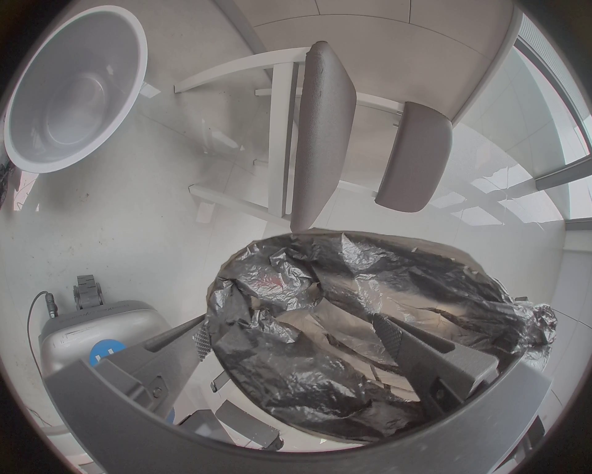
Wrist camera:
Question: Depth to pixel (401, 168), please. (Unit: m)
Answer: Roughly 0.460 m from the viewpoint.

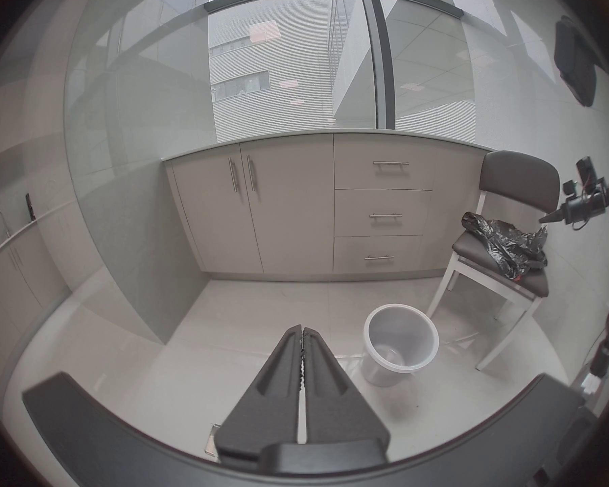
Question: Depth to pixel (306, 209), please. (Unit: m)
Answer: Roughly 0.748 m from the viewpoint.

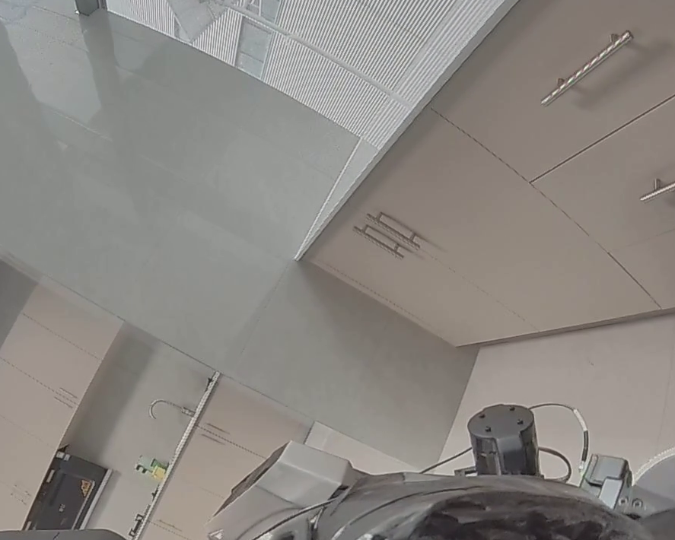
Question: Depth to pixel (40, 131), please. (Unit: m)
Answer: Roughly 1.115 m from the viewpoint.

